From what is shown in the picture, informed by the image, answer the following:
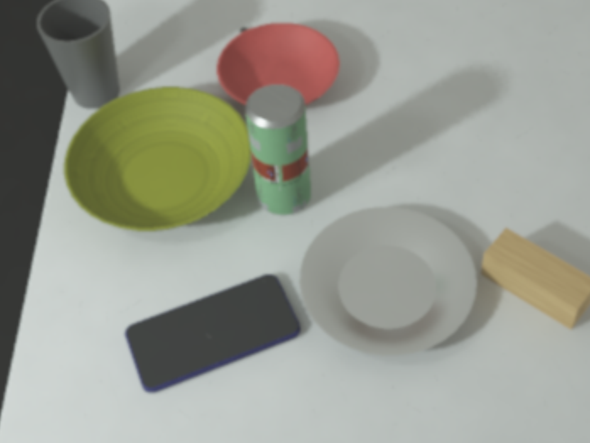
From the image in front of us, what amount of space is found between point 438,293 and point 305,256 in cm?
12.5

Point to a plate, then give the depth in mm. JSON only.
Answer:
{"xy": [387, 281], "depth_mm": 888}

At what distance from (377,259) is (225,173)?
0.18 meters

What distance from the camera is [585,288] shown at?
2.746ft

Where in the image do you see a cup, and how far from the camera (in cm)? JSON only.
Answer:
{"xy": [83, 56], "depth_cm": 97.0}

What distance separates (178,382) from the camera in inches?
33.10

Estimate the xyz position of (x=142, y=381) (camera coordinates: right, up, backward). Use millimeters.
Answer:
(-129, -136, -838)

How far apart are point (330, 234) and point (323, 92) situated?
0.17 m

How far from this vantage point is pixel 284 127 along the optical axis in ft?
2.75

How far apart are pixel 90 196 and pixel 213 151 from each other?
0.13 m

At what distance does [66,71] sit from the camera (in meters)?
0.99

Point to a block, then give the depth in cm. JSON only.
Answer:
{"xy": [538, 278], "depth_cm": 84.6}

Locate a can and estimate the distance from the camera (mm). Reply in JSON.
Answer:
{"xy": [279, 147], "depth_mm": 859}

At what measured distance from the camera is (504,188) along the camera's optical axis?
0.95m

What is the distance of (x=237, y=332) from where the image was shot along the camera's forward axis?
861 millimetres

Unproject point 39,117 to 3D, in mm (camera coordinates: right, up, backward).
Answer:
(-542, 221, -2063)

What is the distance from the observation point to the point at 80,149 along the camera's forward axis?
0.97m

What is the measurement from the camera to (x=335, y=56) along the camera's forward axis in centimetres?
102.9
